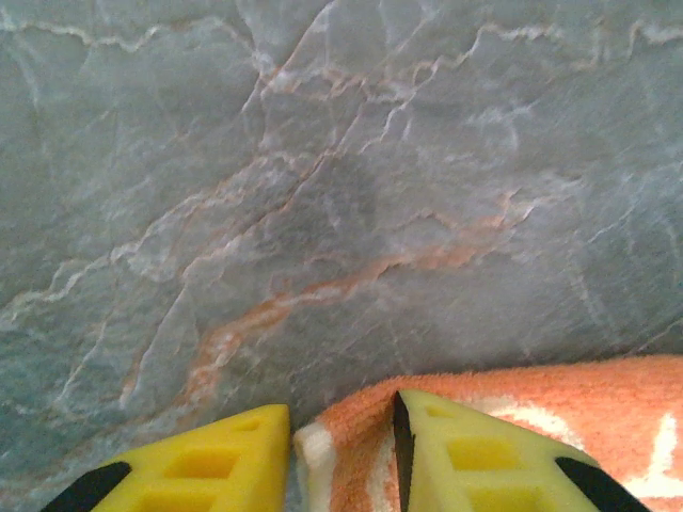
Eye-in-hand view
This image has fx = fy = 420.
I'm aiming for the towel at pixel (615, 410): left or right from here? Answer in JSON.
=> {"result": "right"}
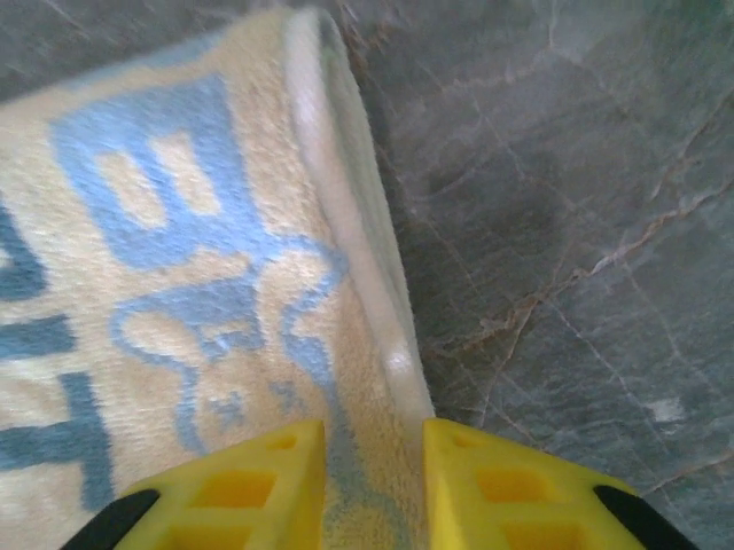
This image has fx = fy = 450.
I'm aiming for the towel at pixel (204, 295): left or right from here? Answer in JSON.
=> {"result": "left"}
